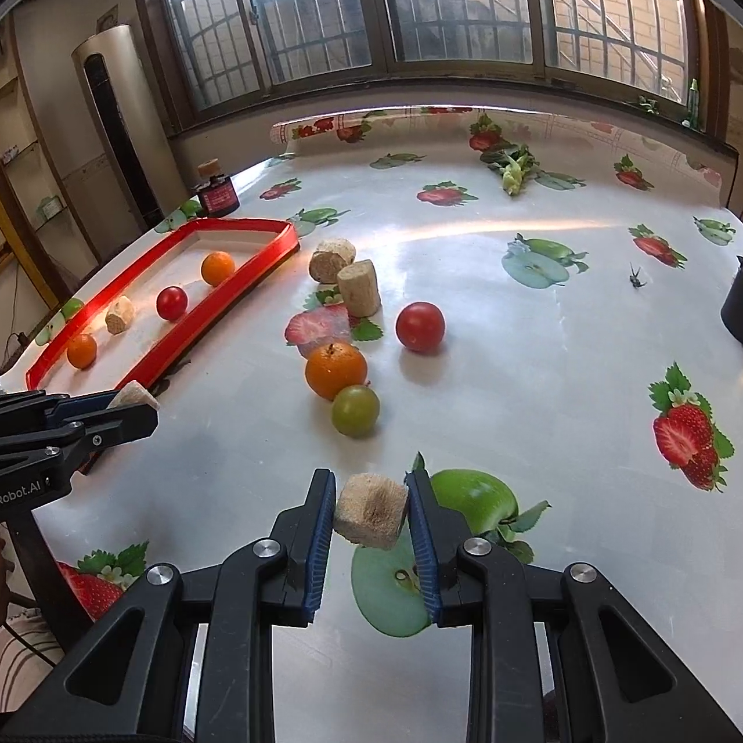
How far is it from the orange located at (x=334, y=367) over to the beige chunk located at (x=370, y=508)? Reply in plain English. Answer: As the crow flies, the orange located at (x=334, y=367) to the beige chunk located at (x=370, y=508) is 4.1 inches.
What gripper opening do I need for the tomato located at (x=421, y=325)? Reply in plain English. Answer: The estimated width of the tomato located at (x=421, y=325) is 1.2 inches.
